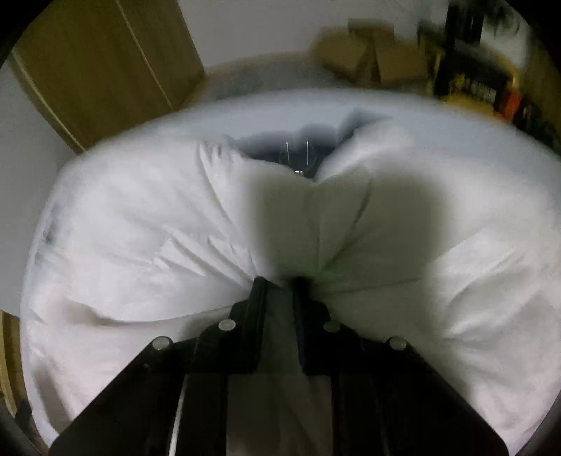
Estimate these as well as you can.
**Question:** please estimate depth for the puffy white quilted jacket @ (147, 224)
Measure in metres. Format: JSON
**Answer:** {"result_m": 0.146}

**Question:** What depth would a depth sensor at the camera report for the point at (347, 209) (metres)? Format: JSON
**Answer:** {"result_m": 0.130}

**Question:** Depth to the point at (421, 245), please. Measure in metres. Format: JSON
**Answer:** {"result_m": 0.120}

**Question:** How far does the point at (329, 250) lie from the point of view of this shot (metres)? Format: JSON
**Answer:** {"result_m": 0.125}

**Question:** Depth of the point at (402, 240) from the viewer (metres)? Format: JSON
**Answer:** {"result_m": 0.122}

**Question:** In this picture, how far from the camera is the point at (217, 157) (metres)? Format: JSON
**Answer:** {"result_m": 0.139}

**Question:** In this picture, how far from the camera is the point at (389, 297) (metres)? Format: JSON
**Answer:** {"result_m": 0.111}

